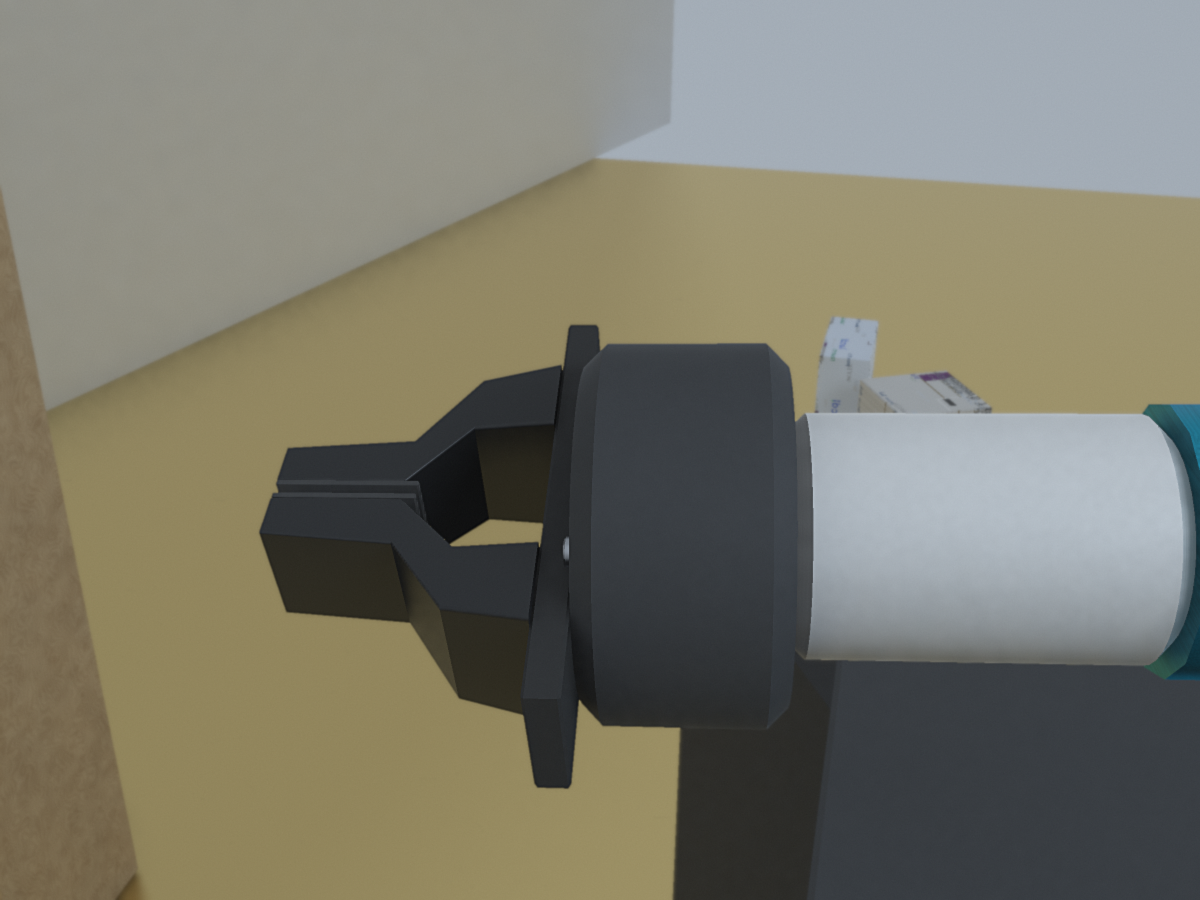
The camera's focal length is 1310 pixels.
[request] I'd like the distance from the camera to point (x=604, y=575). (Unit: millimetres) Return JSON.
[reply] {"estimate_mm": 198}
[request] Is the gap between the camera and point (x=1001, y=649) smaller than 98 mm? Return JSON.
[reply] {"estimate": false}
[request] Point (x=1110, y=405) closer than point (x=425, y=131)? Return JSON.
[reply] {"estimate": true}
